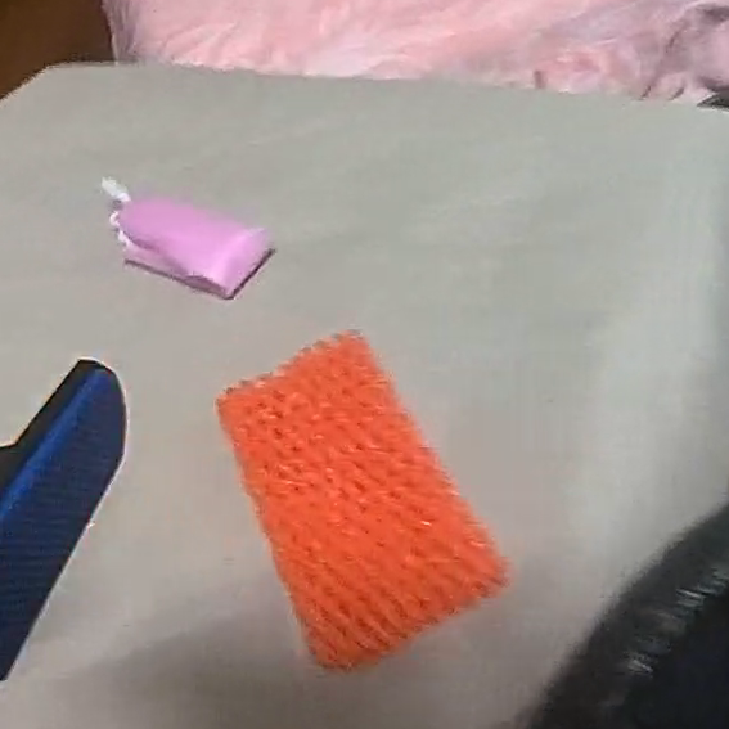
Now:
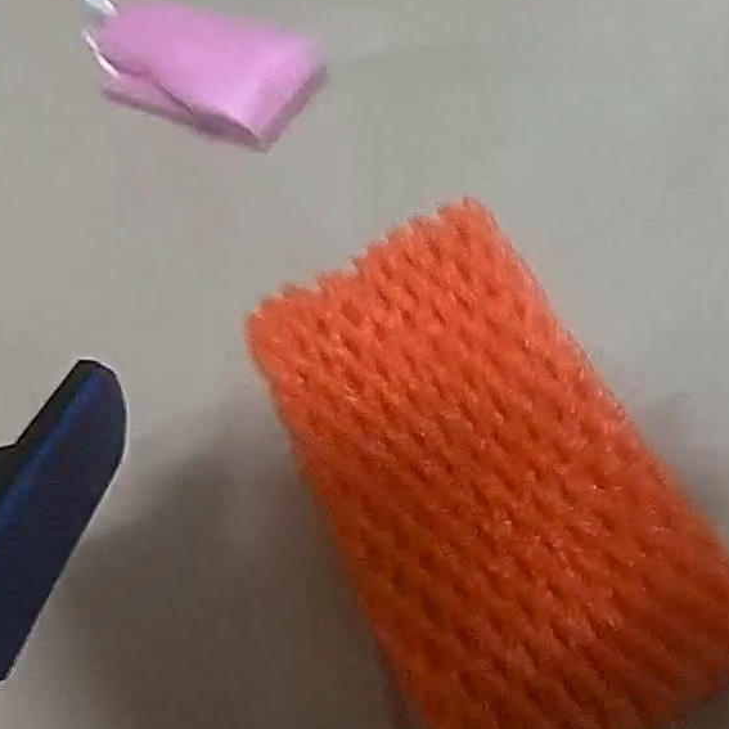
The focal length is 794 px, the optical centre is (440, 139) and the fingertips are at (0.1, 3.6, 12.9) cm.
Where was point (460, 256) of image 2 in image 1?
[345, 365]
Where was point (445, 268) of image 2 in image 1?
[337, 372]
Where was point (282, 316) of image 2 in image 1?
[237, 398]
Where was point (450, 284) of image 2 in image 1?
[338, 381]
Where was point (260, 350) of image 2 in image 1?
[224, 419]
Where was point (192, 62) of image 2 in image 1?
[184, 238]
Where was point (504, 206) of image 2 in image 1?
[382, 337]
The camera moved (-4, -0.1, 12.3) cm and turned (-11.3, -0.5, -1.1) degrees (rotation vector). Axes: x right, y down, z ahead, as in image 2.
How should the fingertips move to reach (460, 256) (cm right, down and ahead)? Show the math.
Same point in image 1: (345, 365)
Lens distortion: small
Corrected for the turn = (345, 365) rotated by (11.3, 0.5, 1.1) degrees = (353, 201)
Disparity in x = 353 - 460 = -107 px
Pixels from centre = 353 - 440 = -87 px
Depth = (focal length * move right - pixels from centre * move ahead) / disparity = (794 * (-4) - (-87) * 12.3) / (-107) = (-3176 - (-1070.1)) / (-107) = -2105.9 / (-107) = 19.7 cm
Right of the camera = (x - centre x) * depth / focal length = (460 - 440) * 19.7 / 794 = 0.5 cm
Down from the camera = (y - centre y) * depth / focal length = (256 - 139) * 19.7 / 794 = 2.9 cm
Offset = (right, down, depth) - fingertips = (0.5, 2.9, 19.7) - (0.1, 3.6, 12.9) = (0.4, -0.7, 6.8) cm
Between the fingers? no
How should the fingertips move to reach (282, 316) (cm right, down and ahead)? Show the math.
Same point in image 1: (237, 398)
Lens distortion: too large to triangulate
Estimated depth: about 18.6 cm
Right of the camera: about -3.8 cm
Down from the camera: about 4.3 cm
Offset = (right, down, depth) - fingertips = (-3.8, 4.3, 18.6) - (0.1, 3.6, 12.9) = (-3.9, 0.7, 5.7) cm
Between the fingers? no
